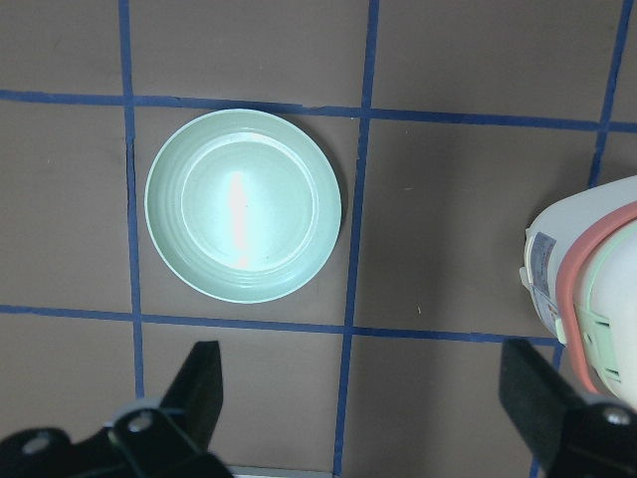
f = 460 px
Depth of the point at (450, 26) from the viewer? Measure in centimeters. ~45.7 cm
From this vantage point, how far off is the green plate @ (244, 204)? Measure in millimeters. ~487 mm
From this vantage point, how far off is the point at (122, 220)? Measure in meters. ~0.496 m
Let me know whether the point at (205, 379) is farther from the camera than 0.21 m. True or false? False
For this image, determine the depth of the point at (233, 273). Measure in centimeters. ~50.0 cm
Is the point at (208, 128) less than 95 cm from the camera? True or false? True
